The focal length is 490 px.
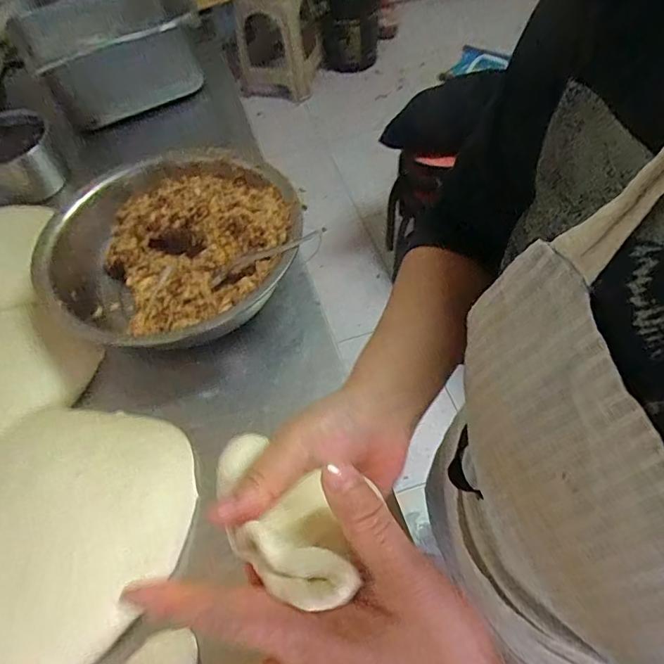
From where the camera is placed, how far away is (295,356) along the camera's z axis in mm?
662

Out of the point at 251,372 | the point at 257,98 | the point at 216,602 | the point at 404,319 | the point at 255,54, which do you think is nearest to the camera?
the point at 404,319

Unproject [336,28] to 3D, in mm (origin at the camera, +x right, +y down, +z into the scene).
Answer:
(21, -1425, 2310)

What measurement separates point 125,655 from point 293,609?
0.384 m

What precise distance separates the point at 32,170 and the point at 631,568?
106.7 centimetres

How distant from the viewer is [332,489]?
0.208 metres

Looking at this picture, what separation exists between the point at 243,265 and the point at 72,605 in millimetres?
419

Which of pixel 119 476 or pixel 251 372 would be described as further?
pixel 251 372

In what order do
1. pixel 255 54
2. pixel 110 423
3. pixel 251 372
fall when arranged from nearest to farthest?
1. pixel 110 423
2. pixel 251 372
3. pixel 255 54

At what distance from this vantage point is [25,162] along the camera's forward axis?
89.5cm

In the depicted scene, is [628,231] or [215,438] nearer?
[628,231]

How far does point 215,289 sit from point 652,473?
548 millimetres

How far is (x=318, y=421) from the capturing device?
27.1 cm

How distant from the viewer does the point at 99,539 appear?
50.9 cm

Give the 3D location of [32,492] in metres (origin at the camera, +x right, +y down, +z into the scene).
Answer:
(-0.308, 0.165, 0.507)

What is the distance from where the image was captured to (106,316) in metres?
0.708

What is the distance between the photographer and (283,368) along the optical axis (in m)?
0.650

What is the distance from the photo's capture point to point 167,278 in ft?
2.291

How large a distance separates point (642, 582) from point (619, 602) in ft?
0.069

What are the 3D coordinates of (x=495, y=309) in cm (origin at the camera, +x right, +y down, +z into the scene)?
(9.2, -1.3, 27.7)

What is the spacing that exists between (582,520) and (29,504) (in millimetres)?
511

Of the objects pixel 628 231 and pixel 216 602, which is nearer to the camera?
pixel 628 231

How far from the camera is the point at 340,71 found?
94.34 inches
